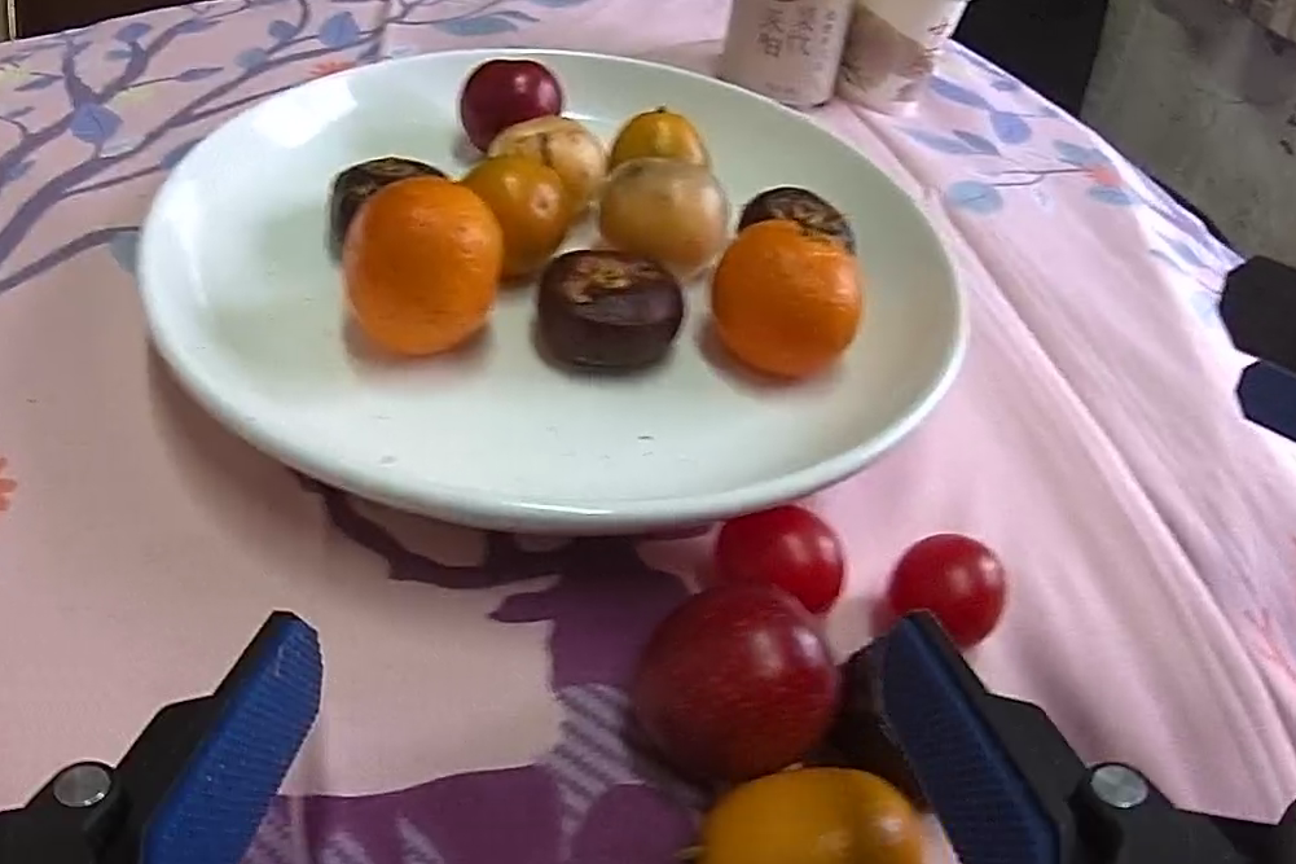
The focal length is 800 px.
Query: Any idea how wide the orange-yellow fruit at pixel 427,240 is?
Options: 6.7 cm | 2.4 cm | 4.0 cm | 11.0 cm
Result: 4.0 cm
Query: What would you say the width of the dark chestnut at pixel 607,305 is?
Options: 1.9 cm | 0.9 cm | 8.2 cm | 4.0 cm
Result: 4.0 cm
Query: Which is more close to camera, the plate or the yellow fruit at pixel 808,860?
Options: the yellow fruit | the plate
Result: the yellow fruit
